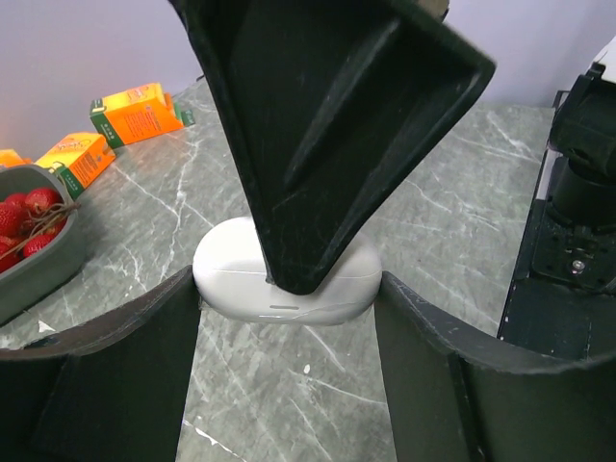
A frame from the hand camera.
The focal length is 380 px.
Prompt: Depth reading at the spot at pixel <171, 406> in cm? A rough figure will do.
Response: Close to 11 cm.

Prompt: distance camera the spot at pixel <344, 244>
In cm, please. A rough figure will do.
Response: Close to 11 cm.

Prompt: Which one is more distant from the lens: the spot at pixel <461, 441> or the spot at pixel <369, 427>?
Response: The spot at pixel <369, 427> is the farther one.

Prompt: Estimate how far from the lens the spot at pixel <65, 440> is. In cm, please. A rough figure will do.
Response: I'd say 7 cm.

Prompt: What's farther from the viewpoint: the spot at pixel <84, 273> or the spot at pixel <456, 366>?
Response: The spot at pixel <84, 273>, I'd say.

